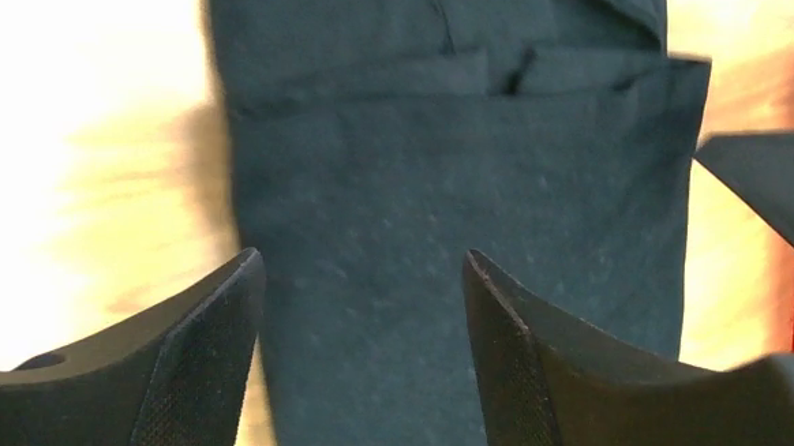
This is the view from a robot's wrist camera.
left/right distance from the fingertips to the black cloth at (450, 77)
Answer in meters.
right 0.036 metres
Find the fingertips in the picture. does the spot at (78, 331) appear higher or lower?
lower
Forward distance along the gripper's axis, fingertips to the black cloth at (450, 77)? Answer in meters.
0.107 metres
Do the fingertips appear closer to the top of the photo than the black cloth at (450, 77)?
no
